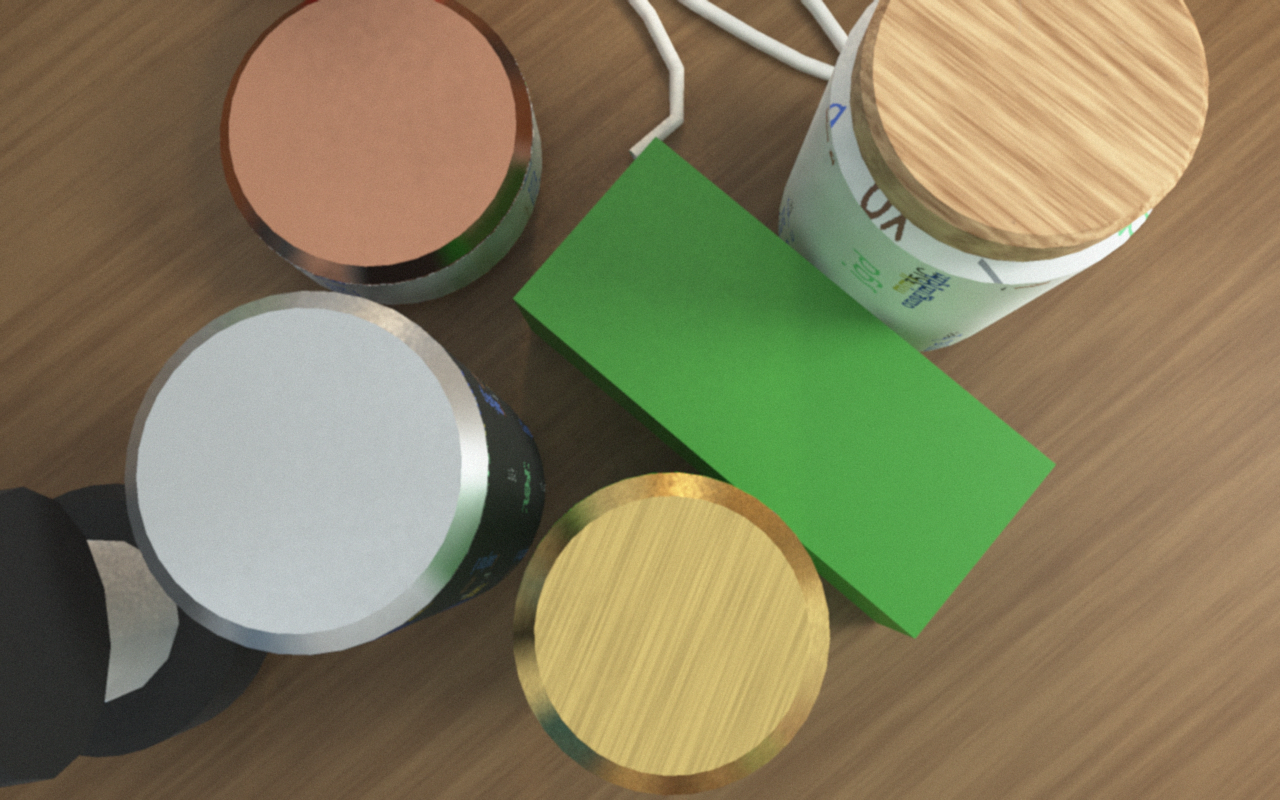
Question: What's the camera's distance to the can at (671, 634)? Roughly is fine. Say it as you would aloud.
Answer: Eighteen centimetres.

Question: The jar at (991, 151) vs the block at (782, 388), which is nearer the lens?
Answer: The jar.

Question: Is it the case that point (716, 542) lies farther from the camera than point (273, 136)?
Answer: No.

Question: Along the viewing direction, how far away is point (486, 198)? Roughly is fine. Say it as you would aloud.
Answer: Twenty-nine centimetres.

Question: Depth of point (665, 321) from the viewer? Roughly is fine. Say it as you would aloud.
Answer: Twenty-eight centimetres.

